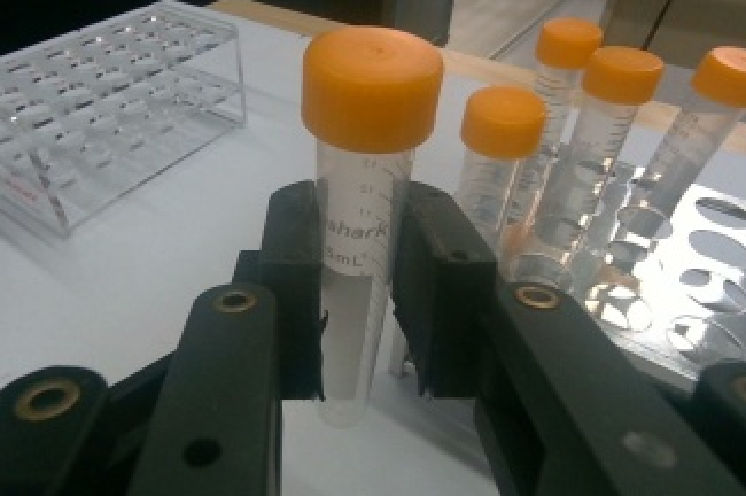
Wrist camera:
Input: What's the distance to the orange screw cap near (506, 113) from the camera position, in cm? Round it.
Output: Maybe 13 centimetres.
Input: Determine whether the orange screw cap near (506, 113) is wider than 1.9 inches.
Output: No.
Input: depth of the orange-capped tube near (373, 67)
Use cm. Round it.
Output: 7 centimetres, roughly.
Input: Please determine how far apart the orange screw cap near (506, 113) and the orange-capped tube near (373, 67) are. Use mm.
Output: That's roughly 75 millimetres.
